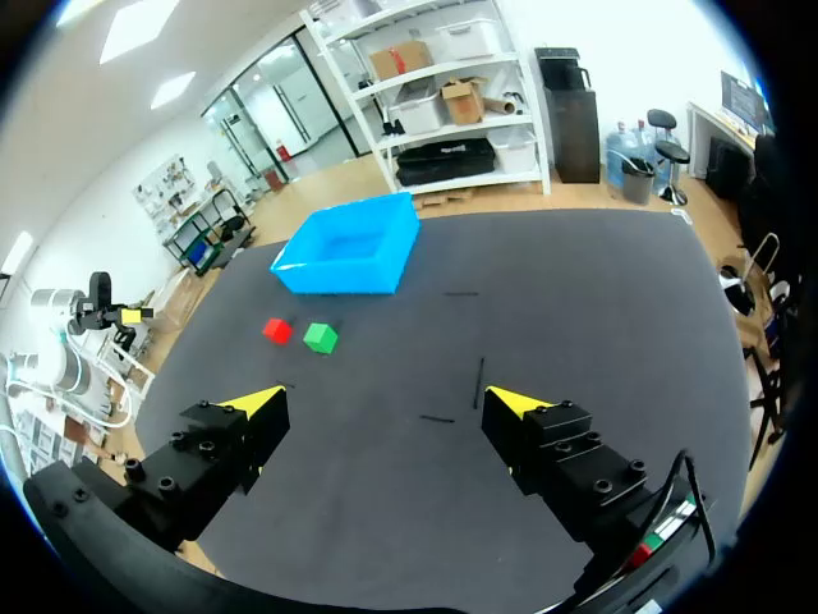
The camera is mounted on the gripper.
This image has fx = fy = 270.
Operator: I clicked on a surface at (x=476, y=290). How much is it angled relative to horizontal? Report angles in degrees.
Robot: 0
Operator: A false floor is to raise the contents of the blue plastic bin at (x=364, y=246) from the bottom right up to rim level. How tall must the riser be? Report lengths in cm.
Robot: 7
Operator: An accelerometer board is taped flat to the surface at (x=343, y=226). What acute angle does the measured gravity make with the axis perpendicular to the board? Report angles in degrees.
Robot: 85
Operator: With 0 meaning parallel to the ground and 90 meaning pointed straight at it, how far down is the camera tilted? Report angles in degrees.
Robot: 47
